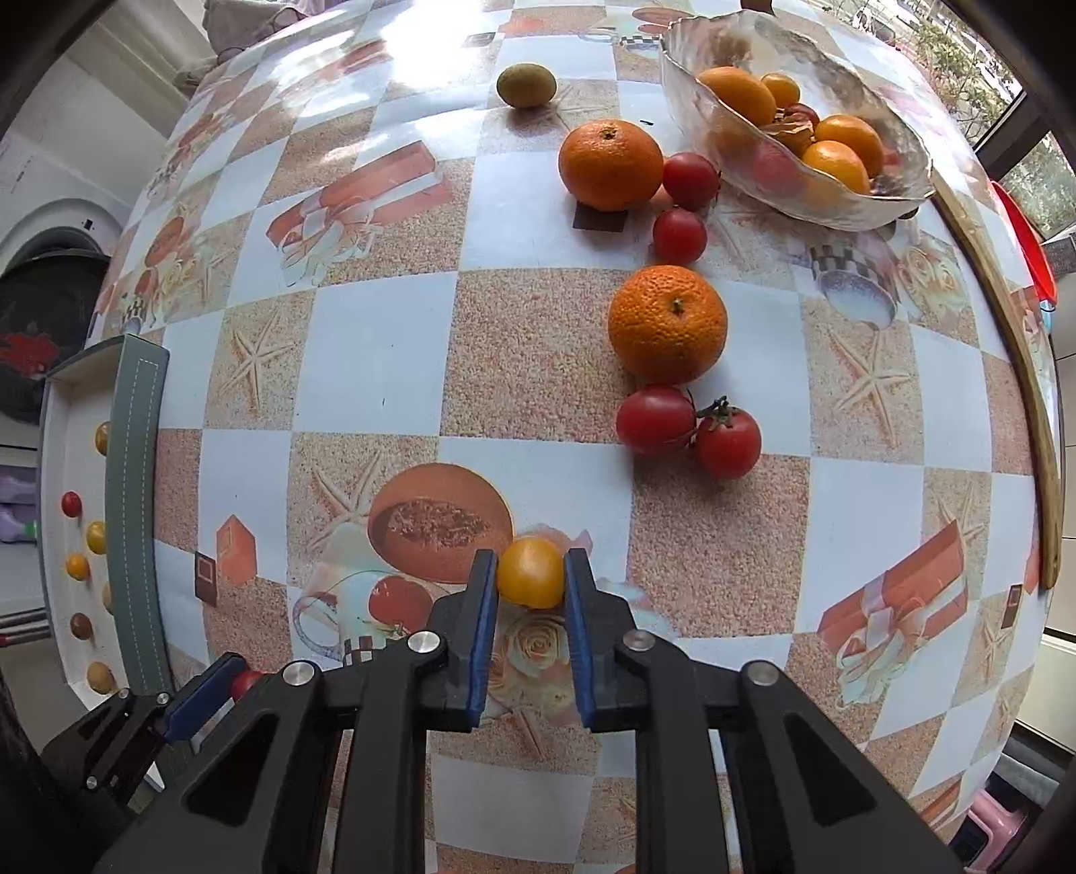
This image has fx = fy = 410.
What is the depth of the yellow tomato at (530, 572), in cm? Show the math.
Physical size ≈ 2.1 cm
Edges: (530, 536), (530, 609)
Apparent size = 609 - 536 = 73 px
Distance = focal length × physical size / apparent size = 410 × 2.1 / 73 = 11.8 cm
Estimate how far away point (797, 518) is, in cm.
12.1
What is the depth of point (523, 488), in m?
0.14
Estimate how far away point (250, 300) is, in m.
0.16
